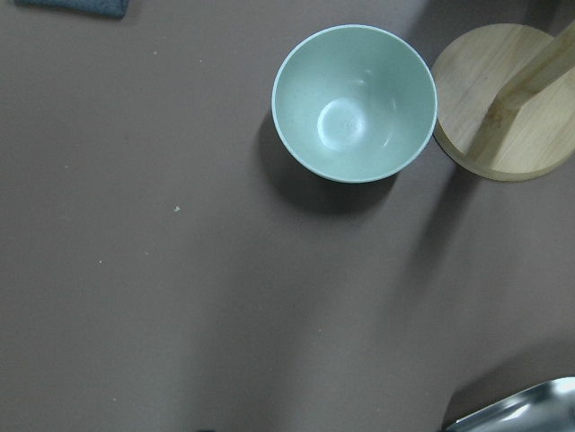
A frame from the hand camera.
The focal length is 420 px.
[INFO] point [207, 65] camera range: 15.9 inches
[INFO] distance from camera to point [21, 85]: 15.9 inches
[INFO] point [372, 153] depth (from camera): 14.7 inches
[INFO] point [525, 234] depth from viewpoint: 14.7 inches
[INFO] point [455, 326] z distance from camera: 14.3 inches
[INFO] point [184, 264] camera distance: 14.8 inches
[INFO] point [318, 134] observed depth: 15.0 inches
